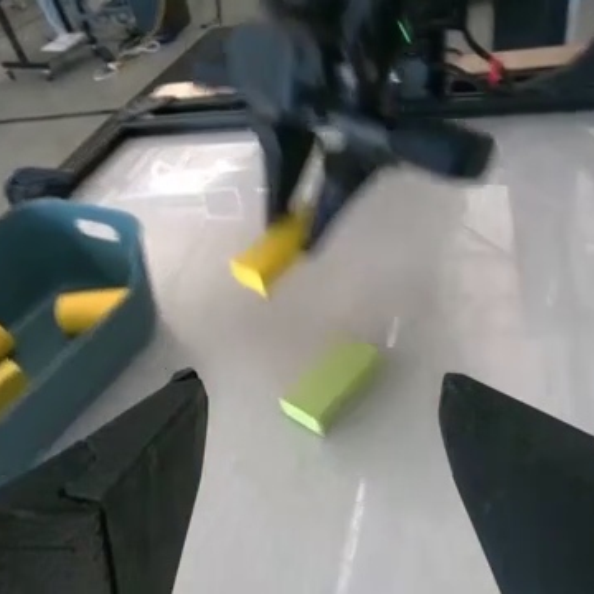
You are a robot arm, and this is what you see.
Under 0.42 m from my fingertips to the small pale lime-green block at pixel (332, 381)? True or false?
true
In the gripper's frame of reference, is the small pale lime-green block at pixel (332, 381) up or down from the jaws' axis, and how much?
down by 0.097 m
